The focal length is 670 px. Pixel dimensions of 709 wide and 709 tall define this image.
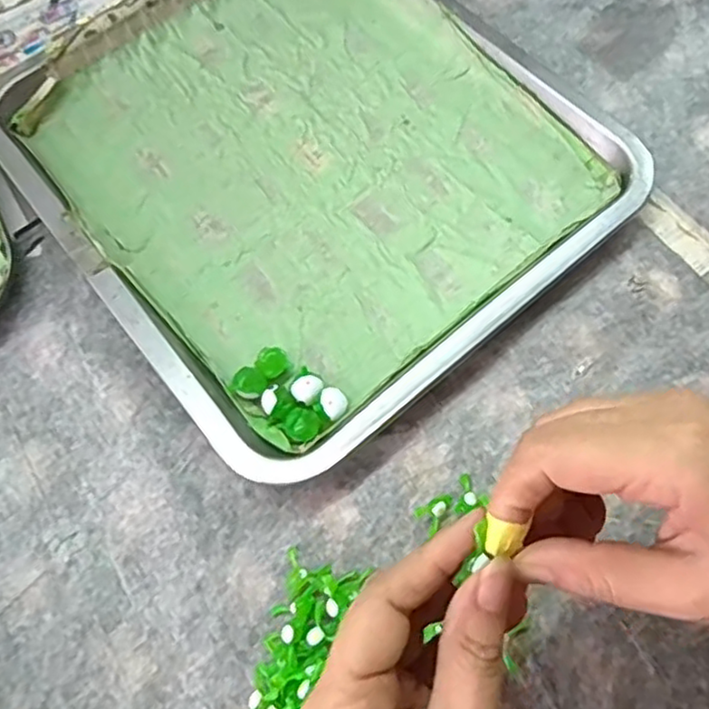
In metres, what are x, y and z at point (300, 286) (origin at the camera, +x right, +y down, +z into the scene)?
(-0.028, -0.036, 0.353)

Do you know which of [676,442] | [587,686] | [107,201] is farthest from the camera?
[107,201]

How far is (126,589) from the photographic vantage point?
1.004ft

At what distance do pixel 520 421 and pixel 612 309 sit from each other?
0.246 ft

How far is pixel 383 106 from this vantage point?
391 millimetres

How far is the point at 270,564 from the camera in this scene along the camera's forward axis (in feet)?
0.995

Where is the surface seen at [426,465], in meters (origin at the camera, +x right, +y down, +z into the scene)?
(0.033, 0.051, 0.310)

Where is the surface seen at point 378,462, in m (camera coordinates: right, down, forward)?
(0.011, 0.050, 0.313)

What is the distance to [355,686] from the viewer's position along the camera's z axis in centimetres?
19.2

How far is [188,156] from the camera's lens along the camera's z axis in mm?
394

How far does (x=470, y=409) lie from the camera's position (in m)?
0.316

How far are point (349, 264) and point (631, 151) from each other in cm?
15.9

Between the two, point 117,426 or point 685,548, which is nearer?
point 685,548

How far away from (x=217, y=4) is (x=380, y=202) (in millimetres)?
187

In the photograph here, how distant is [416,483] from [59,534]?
0.540ft

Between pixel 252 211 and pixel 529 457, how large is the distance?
0.237 meters

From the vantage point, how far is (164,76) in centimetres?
41.8

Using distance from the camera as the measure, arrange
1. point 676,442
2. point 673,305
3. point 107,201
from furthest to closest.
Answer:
point 107,201 → point 673,305 → point 676,442

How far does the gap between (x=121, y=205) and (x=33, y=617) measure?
0.210 meters

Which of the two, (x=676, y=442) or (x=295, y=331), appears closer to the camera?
(x=676, y=442)

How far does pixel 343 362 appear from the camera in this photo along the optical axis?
33.2cm

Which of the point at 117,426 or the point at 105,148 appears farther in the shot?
the point at 105,148

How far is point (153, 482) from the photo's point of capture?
12.56 inches
